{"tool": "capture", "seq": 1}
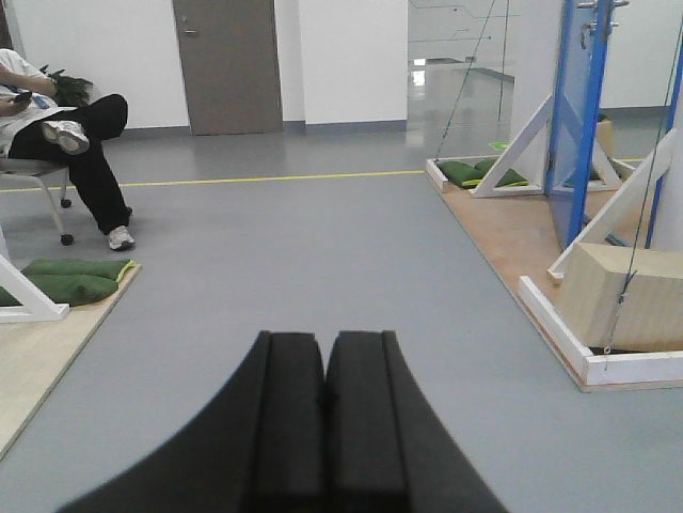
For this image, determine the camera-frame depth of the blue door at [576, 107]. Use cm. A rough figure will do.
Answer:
214
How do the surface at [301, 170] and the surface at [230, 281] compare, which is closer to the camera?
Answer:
surface at [230, 281]
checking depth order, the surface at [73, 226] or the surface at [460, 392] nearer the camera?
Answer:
surface at [460, 392]
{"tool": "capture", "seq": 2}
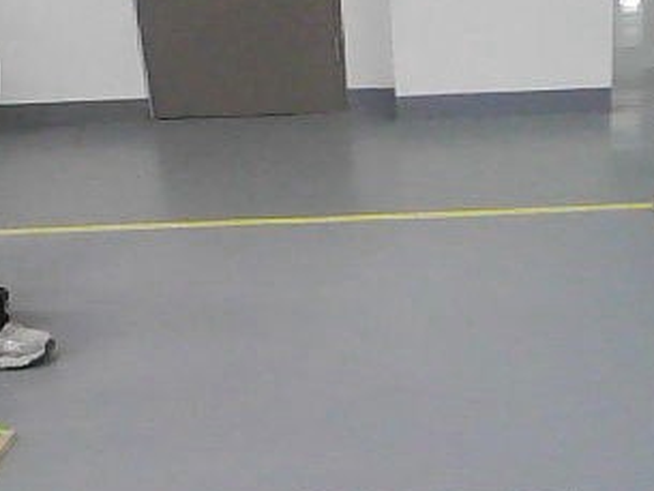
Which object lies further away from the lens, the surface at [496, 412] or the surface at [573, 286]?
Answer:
surface at [573, 286]
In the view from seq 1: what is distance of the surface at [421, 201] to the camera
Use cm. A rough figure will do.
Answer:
305
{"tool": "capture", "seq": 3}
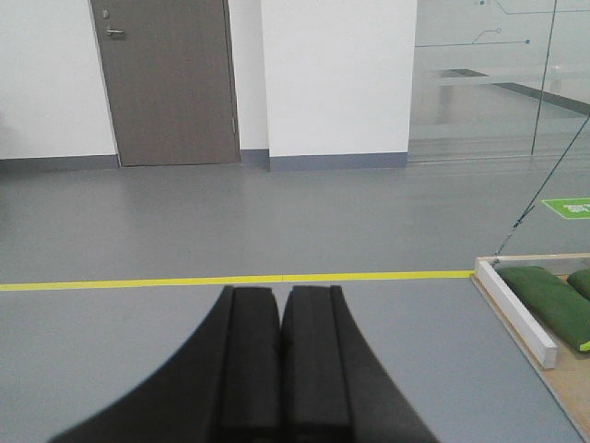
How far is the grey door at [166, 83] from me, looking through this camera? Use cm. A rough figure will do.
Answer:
321
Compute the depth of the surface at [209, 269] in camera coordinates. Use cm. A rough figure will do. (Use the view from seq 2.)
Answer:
303
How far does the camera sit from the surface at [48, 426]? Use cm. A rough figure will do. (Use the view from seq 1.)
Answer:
143
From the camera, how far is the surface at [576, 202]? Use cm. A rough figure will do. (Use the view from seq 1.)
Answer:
206
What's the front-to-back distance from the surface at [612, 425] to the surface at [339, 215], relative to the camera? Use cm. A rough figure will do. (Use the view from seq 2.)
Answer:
144
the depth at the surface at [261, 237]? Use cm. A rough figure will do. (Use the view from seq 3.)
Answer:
222
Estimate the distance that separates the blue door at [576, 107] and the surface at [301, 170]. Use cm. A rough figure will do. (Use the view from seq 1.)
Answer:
205
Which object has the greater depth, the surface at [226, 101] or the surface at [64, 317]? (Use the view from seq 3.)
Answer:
surface at [226, 101]
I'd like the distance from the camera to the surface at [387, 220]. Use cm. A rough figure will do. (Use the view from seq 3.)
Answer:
234
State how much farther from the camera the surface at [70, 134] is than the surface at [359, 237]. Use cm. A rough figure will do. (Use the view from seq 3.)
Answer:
117
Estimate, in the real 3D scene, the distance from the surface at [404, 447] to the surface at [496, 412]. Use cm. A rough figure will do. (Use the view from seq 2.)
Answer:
22
